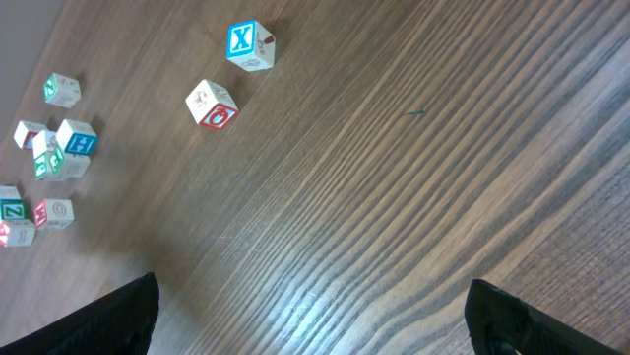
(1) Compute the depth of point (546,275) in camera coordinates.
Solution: 0.183 m
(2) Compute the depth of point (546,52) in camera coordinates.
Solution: 0.192 m
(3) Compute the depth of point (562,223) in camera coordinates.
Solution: 0.182 m
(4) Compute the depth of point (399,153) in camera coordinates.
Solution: 0.228 m
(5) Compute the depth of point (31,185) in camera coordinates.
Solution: 0.475 m
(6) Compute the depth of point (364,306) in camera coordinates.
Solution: 0.229 m
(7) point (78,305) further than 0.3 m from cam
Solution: Yes
